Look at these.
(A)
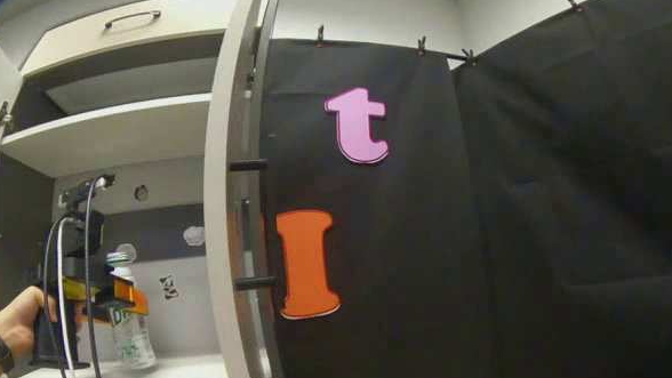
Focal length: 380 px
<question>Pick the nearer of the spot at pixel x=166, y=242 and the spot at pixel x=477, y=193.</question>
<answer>The spot at pixel x=166, y=242.</answer>
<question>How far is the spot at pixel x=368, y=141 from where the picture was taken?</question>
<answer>109.8 cm.</answer>
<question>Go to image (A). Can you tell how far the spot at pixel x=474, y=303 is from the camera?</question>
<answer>100.6 cm.</answer>
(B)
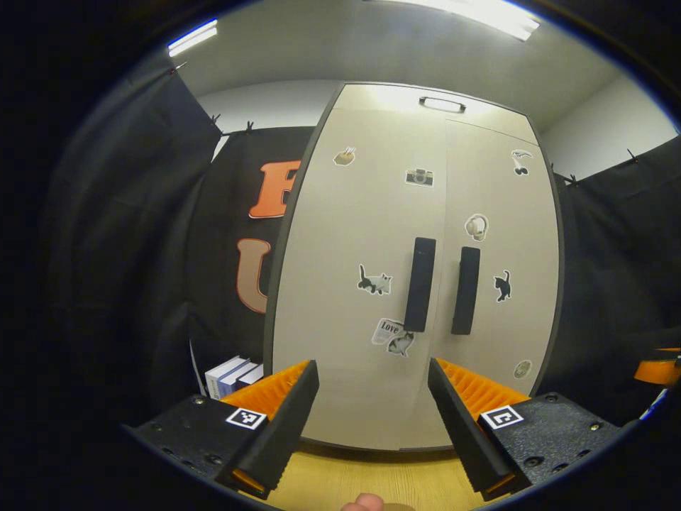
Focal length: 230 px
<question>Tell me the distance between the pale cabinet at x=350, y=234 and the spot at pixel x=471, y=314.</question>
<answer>23.4 cm.</answer>
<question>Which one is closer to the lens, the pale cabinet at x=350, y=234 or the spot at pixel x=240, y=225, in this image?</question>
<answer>The pale cabinet at x=350, y=234.</answer>
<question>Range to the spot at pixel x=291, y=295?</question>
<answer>34.8 cm.</answer>
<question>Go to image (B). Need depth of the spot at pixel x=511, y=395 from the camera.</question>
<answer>6.8 cm.</answer>
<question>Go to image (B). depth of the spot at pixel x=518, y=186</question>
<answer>31.7 cm.</answer>
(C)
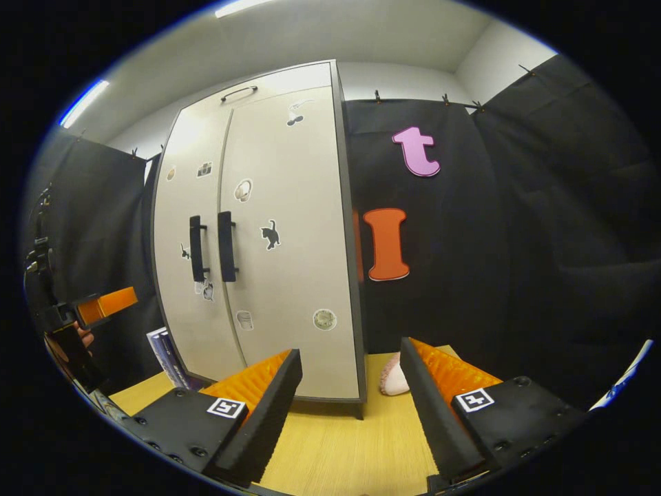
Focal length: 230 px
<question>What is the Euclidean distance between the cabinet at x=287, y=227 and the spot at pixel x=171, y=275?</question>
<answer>36.2 cm.</answer>
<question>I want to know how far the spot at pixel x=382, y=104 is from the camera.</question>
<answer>87.2 cm.</answer>
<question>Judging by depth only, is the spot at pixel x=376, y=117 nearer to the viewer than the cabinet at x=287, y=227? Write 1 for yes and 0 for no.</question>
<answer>0</answer>
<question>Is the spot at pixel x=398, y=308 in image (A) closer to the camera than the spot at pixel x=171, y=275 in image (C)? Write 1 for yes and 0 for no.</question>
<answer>0</answer>
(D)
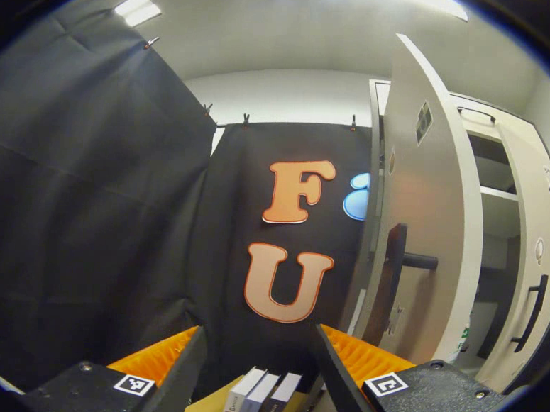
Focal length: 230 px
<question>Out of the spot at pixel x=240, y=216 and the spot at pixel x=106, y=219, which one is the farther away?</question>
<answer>The spot at pixel x=240, y=216.</answer>
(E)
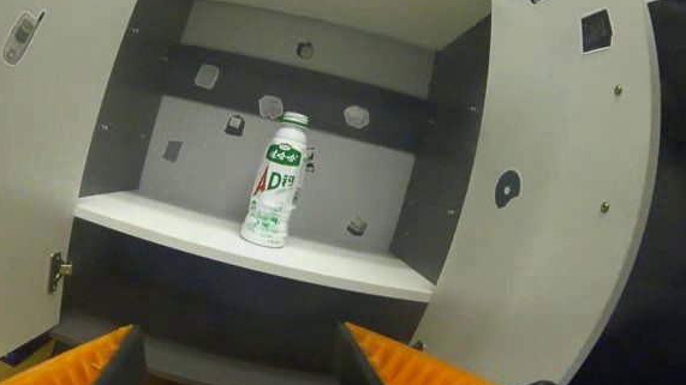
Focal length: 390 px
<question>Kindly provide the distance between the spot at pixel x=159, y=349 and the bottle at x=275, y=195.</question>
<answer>30.0 cm.</answer>
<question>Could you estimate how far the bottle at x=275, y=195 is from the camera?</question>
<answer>50.9 cm.</answer>
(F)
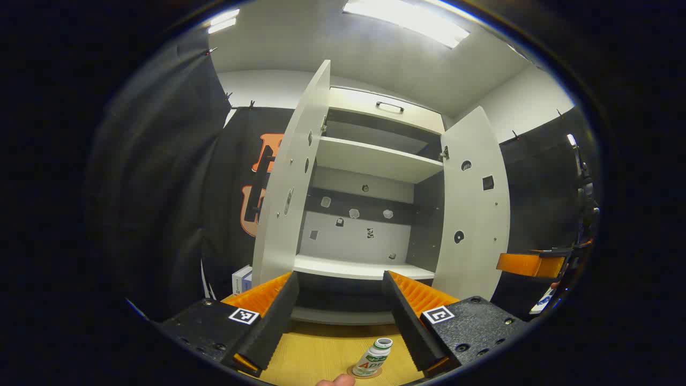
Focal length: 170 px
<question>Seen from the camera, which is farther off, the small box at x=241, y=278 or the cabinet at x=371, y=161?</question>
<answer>The cabinet.</answer>
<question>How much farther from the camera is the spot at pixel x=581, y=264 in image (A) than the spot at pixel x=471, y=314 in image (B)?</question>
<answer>50.9 cm.</answer>
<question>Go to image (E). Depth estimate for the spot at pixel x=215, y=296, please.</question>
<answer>66.3 cm.</answer>
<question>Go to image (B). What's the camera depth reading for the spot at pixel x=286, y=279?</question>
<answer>35.4 cm.</answer>
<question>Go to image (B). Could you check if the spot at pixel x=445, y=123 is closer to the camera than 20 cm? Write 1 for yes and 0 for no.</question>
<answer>0</answer>
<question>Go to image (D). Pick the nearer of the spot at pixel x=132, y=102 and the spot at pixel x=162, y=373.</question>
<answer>The spot at pixel x=162, y=373.</answer>
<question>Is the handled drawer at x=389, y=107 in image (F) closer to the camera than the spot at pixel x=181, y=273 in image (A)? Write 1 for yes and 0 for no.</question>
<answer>1</answer>
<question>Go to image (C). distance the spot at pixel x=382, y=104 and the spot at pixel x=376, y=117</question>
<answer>12.7 cm.</answer>
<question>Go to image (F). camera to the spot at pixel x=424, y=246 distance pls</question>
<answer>61.7 cm.</answer>
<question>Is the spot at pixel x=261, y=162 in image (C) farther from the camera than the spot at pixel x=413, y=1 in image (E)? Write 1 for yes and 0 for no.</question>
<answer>0</answer>
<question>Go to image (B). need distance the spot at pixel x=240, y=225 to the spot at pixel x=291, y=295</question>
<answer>72.8 cm.</answer>
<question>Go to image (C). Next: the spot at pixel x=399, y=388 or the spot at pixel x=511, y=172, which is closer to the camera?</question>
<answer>The spot at pixel x=399, y=388.</answer>
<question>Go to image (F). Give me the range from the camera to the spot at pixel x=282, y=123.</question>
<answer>104.7 cm.</answer>
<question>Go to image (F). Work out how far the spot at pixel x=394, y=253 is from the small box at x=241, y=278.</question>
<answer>66.7 cm.</answer>
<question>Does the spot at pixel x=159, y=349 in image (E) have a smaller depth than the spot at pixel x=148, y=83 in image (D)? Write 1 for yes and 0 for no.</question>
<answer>1</answer>
